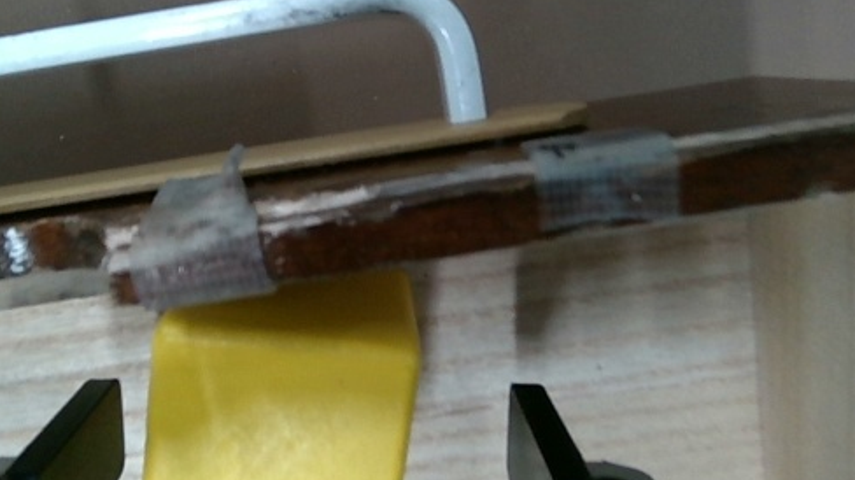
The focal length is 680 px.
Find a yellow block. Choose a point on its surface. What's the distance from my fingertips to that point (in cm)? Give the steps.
Where the fingertips would meet: pixel (322, 402), depth ≈ 16.4 cm
Yellow block: pixel (282, 393), depth ≈ 13.1 cm
Forward = object depth - fingertip depth = 13.1 - 16.4 = -3.3 cm
Right of the fingertips ≈ -0.6 cm
Down from the fingertips ≈ -1.3 cm
Distance = sqrt(forward^2 + right^2 + down^2) = sqrt((-3.3)^2 + (-0.6)^2 + (-1.3)^2) = 3.6 cm
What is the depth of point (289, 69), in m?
0.277
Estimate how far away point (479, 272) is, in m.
0.176
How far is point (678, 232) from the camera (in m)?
0.174
